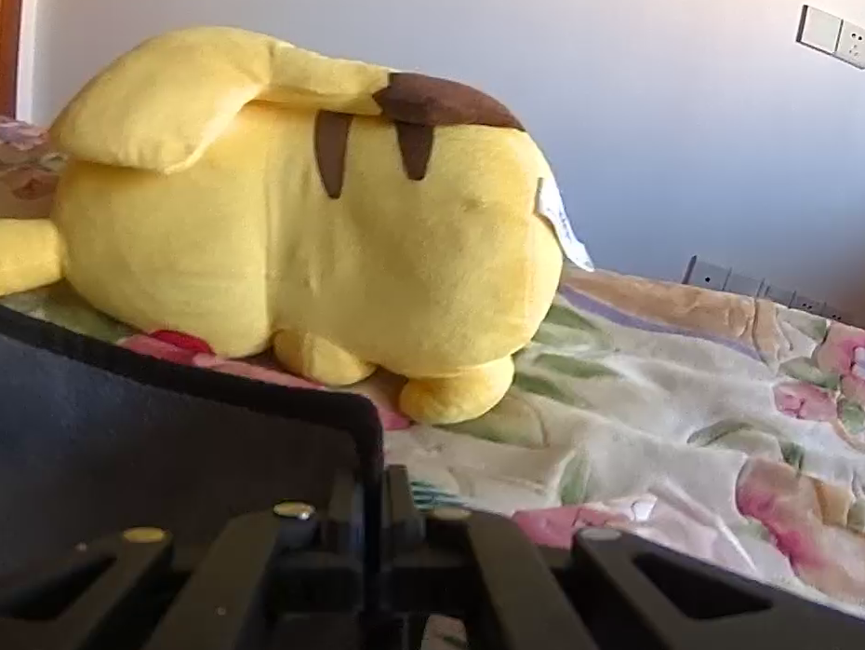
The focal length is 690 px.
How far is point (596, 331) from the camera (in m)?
0.597
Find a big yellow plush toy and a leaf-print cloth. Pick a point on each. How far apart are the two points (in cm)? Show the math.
Big yellow plush toy: at (253, 194), depth ≈ 44.5 cm
Leaf-print cloth: at (805, 454), depth ≈ 47.1 cm
Difference in the image plane ≈ 46.9 cm
Depth difference = 47.1 − 44.5 = 2.6 cm
Total distance = √(difference in the image plane² + depth difference²) = √(46.9² + 2.6²) = 47.0 cm
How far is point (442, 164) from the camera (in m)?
0.425
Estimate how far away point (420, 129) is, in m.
0.438
